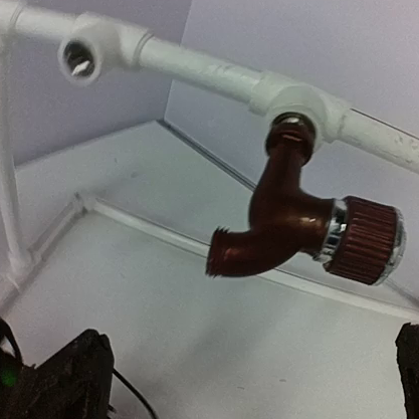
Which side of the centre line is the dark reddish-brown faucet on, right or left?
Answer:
right
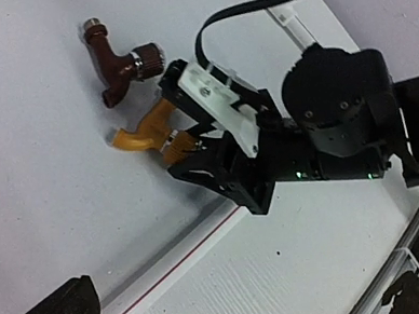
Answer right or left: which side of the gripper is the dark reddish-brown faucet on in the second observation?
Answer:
left
